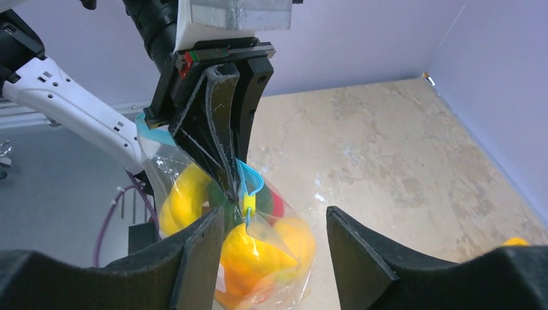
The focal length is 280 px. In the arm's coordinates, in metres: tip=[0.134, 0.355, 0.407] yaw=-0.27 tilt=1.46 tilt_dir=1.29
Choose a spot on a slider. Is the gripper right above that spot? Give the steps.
Slider: at (248, 204)
Where the gripper would land: (266, 273)
Gap right in the picture: about -0.017 m
Gap up in the picture: about 0.030 m
Picture right, in the arm's axes = (cos(yaw), sin(yaw)) = (cos(-0.27), sin(-0.27)) = (0.964, -0.267)
Picture up, in the arm's axes = (-sin(yaw), cos(yaw)) = (0.267, 0.964)
Move = gap right * picture right + gap up * picture up = -0.017 * (0.964, -0.267) + 0.030 * (0.267, 0.964) = (-0.008, 0.033) m
Target = tip + move = (0.134, 0.355) + (-0.008, 0.033) = (0.126, 0.388) m
Length of the move = sqrt((-0.008)^2 + 0.033^2) = 0.034 m
Lined up (within 0.02 m)? 0.034 >= 0.02, so no
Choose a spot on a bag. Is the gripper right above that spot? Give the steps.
Bag: at (265, 248)
Where the gripper would land: (266, 273)
Gap right in the picture: about -0.002 m
Gap up in the picture: about 0.018 m
Picture right, in the arm's axes = (cos(yaw), sin(yaw)) = (cos(-0.27), sin(-0.27)) = (0.964, -0.267)
Picture up, in the arm's axes = (-sin(yaw), cos(yaw)) = (0.267, 0.964)
Move = gap right * picture right + gap up * picture up = -0.002 * (0.964, -0.267) + 0.018 * (0.267, 0.964) = (0.003, 0.018) m
Target = tip + move = (0.134, 0.355) + (0.003, 0.018) = (0.137, 0.373) m
Length of the move = sqrt(0.003^2 + 0.018^2) = 0.018 m
Lined up (within 0.02 m)? 0.018 < 0.02, so yes
